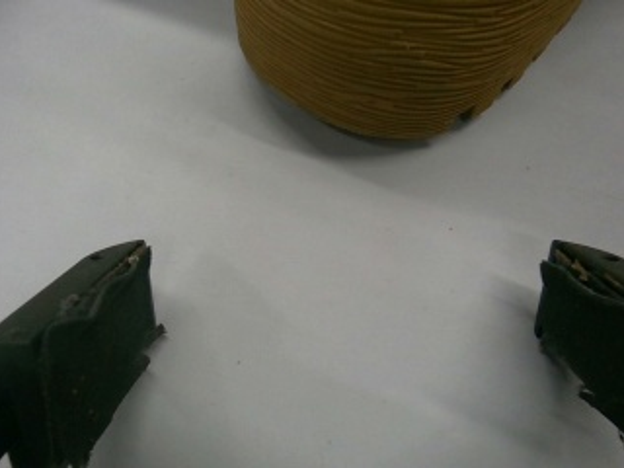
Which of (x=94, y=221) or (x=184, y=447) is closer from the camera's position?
(x=184, y=447)

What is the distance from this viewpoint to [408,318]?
101 millimetres

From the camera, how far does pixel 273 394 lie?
0.305ft

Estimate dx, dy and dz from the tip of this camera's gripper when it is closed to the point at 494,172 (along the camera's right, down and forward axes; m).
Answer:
(0.044, -0.024, 0.009)

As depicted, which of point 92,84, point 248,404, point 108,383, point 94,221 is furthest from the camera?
point 92,84

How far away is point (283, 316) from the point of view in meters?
0.10

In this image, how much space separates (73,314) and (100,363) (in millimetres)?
10

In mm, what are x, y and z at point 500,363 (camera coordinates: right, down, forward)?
(43, 30, 97)

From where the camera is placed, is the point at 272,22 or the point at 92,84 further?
the point at 92,84

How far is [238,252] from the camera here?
0.11 m

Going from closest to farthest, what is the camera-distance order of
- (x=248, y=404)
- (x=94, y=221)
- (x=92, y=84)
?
(x=248, y=404), (x=94, y=221), (x=92, y=84)

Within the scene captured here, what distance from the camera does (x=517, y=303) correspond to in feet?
0.34

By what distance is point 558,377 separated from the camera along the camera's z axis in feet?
0.31

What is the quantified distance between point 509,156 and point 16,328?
123 mm

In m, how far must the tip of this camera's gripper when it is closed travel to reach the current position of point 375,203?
0.02

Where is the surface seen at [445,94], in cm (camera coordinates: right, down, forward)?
(3.2, -3.4, 10.3)

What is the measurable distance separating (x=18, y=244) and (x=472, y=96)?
12.4 cm

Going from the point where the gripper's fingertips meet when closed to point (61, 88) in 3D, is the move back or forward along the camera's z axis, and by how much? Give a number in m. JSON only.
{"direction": "forward", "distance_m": 0.022}

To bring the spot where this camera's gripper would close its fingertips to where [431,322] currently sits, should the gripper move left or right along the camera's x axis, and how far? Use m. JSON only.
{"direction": "right", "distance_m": 0.021}

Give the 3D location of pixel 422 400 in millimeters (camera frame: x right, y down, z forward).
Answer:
(24, 37, 93)

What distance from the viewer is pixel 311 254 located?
0.356 feet

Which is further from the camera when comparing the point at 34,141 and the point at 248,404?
the point at 34,141

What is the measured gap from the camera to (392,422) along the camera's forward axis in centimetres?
9.1

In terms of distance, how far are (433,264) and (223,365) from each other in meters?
0.06

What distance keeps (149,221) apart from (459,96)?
0.09 meters

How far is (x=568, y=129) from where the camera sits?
0.13 m

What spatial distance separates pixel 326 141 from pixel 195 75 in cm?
5.0
